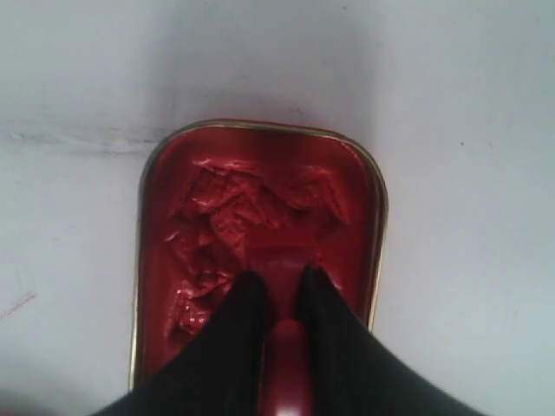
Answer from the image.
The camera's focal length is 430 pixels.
Operator: Please determine how far apart point x=37, y=294 and point x=138, y=105 are.
1: 8.1 centimeters 2: 4.3 centimeters
Robot: 1: 8.1 centimeters
Operator: What distance separates point x=17, y=180 from the camera?
1: 15.5 centimeters 2: 31.0 centimeters 3: 62.0 centimeters
Robot: 1: 15.5 centimeters
Operator: What is the depth value of point x=37, y=294?
1: 38.4 centimeters 2: 16.2 centimeters 3: 59.0 centimeters 4: 24.9 centimeters
Robot: 2: 16.2 centimeters
Operator: How far back from the lens is point x=212, y=134?
1: 14.8 centimeters 2: 23.2 centimeters
Robot: 1: 14.8 centimeters
